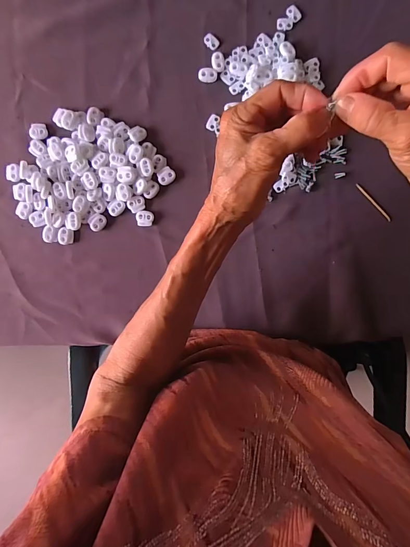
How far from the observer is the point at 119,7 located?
386 millimetres

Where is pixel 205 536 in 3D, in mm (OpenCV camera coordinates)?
(0, 138, 167)

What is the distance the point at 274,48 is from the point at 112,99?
207 millimetres

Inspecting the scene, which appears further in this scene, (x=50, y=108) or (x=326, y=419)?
(x=50, y=108)

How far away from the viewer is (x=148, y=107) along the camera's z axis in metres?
0.40

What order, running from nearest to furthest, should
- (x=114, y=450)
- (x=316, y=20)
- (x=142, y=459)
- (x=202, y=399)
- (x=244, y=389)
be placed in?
(x=142, y=459) < (x=114, y=450) < (x=202, y=399) < (x=244, y=389) < (x=316, y=20)

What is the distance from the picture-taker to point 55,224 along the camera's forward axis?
1.317 feet

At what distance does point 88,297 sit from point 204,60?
32.8 centimetres

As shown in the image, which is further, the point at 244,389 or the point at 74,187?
the point at 74,187

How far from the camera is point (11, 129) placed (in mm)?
399

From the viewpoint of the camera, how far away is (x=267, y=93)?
0.764 ft

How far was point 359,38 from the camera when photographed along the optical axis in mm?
381

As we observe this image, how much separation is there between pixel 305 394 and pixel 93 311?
27.3 centimetres

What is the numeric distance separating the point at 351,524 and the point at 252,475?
64 mm

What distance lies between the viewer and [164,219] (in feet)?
1.33

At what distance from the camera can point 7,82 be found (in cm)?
39.6

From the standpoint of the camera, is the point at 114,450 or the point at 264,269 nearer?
the point at 114,450

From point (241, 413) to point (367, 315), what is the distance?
0.699 ft

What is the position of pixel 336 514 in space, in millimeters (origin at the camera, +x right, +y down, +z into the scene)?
(83, 152, 200)

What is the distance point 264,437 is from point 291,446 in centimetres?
2.1

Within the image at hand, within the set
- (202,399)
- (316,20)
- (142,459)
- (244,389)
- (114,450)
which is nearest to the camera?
(142,459)

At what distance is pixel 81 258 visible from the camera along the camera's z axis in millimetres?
412

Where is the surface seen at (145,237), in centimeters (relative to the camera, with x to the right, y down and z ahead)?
(-7.6, -4.6, 40.4)
